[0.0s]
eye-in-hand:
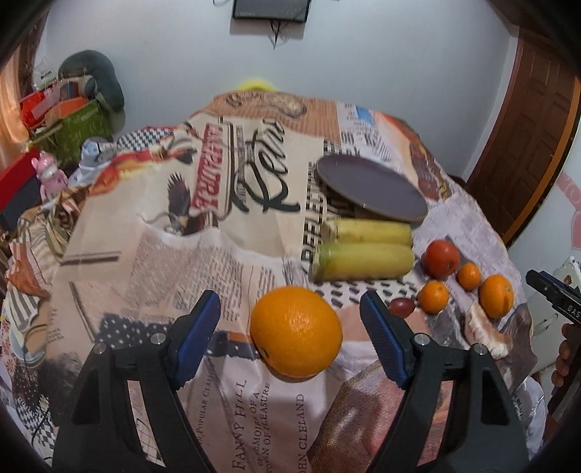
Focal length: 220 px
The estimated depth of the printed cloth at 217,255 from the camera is 19.5 centimeters.
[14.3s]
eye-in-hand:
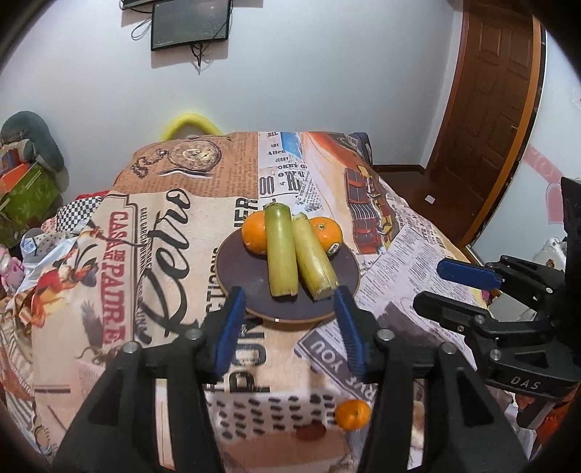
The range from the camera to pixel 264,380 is 19.4 centimeters.
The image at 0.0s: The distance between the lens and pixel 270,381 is 13.7 centimeters.
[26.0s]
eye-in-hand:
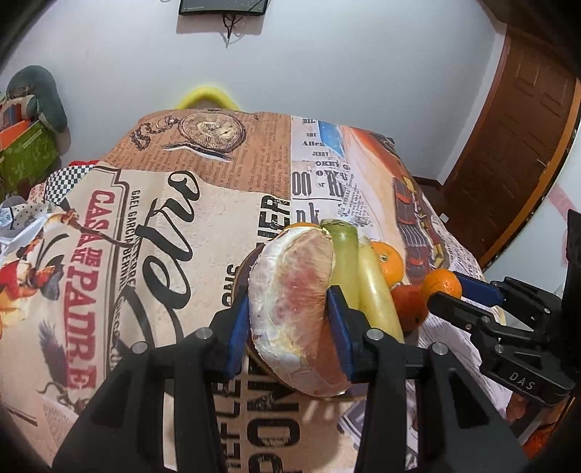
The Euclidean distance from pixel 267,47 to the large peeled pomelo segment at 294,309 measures 118.4 centimeters.
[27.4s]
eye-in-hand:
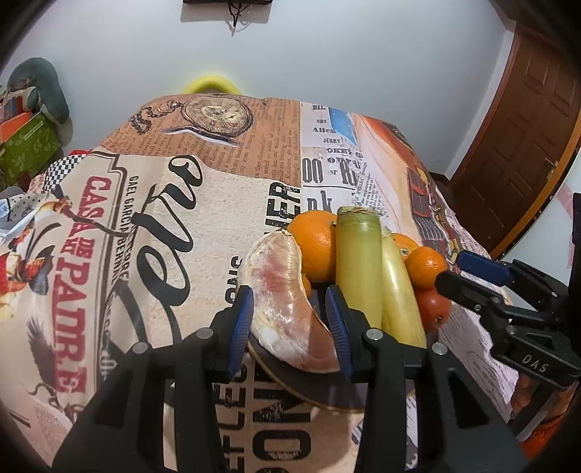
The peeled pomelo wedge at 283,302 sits 14.0 centimeters from the camera.
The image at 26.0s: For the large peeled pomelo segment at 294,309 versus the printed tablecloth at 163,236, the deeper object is the printed tablecloth.
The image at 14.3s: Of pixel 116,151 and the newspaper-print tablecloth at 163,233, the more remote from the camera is pixel 116,151.
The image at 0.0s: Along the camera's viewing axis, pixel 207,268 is 18.2 centimeters out.
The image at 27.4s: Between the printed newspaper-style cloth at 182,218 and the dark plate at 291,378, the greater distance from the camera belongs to the printed newspaper-style cloth.
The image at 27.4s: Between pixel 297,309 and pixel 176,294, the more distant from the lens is pixel 176,294.
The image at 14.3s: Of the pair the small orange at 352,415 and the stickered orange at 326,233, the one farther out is the stickered orange.
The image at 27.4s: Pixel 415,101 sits 114.5 centimeters from the camera.
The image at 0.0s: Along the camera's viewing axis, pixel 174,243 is 22.6 centimeters out.
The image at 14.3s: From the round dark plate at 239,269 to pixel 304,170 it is 28.5 centimeters.
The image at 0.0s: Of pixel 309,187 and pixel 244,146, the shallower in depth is pixel 309,187.
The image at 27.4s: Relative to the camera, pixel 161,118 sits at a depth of 27.8 centimeters.
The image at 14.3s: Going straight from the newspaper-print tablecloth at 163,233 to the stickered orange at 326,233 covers 24.6 centimeters.
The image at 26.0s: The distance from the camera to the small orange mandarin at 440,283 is 13.6 centimeters.
